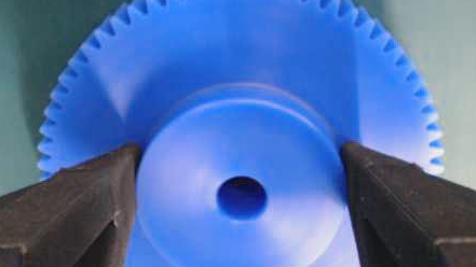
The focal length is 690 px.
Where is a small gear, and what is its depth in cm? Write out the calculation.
Pixel: (241, 80)
Endpoints: (136, 220), (404, 52)
Apparent size = √((404 - 136)² + (220 - 52)²) = 316 px
Actual size ≈ 7.5 cm
Distance from the camera = focal length · actual size / apparent size = 690 · 7.5 / 316 = 16.4 cm
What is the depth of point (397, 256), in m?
0.12
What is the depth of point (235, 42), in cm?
16.2
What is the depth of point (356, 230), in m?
0.16
